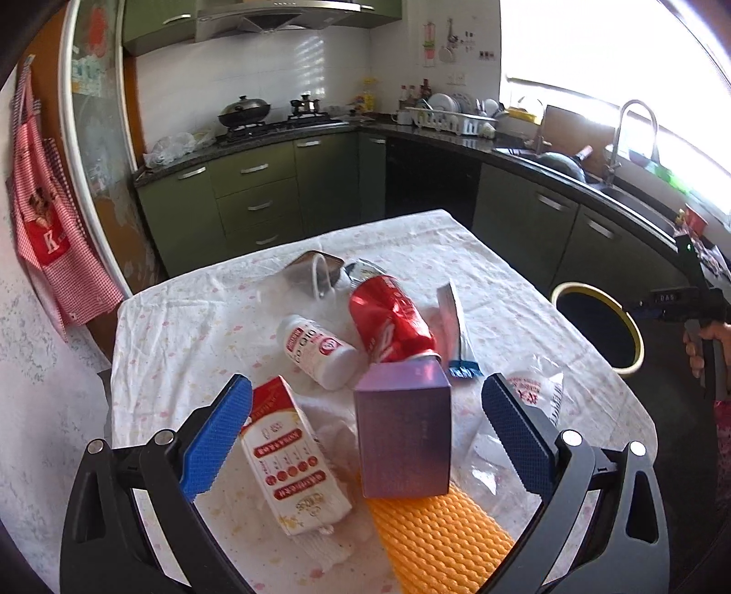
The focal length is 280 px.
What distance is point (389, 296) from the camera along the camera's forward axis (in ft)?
0.873

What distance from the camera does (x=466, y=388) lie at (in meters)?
0.262

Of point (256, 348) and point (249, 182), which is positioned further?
point (249, 182)

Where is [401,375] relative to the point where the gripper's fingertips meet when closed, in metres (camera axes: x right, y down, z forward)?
(0.024, 0.009, 0.034)

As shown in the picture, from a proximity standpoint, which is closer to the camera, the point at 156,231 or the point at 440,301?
the point at 440,301

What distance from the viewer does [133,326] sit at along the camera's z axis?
311 mm

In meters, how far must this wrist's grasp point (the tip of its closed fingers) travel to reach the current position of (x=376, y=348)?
0.125

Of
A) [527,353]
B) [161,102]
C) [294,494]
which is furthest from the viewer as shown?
[161,102]

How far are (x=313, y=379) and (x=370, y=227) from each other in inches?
11.87

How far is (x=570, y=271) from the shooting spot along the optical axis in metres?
0.725

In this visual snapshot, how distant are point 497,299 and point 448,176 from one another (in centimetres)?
87.2

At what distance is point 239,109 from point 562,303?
5.333ft

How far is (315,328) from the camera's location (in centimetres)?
26.8

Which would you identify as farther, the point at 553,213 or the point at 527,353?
the point at 553,213

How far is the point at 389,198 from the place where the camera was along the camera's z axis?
1.459 metres

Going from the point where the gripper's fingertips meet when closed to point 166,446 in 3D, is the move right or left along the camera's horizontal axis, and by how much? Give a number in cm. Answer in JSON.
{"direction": "left", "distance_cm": 5.6}

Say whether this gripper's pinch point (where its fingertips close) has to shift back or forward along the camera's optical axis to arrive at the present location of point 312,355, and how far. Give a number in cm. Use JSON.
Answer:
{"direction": "forward", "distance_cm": 11.6}

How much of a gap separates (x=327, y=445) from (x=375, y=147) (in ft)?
4.946

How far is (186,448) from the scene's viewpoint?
0.060 m

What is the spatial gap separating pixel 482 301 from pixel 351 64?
2156mm

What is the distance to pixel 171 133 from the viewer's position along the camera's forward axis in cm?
123.3

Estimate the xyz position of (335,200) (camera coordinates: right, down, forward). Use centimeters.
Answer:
(-16.7, -61.5, 162.3)

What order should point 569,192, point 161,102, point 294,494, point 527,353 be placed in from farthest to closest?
1. point 161,102
2. point 569,192
3. point 527,353
4. point 294,494

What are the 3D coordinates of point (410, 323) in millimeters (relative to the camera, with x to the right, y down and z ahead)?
(40, 18, 237)

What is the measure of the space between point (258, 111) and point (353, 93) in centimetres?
87.2

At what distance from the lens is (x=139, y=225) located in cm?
102.5

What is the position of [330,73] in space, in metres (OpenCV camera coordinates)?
(-0.233, -1.660, 1.533)
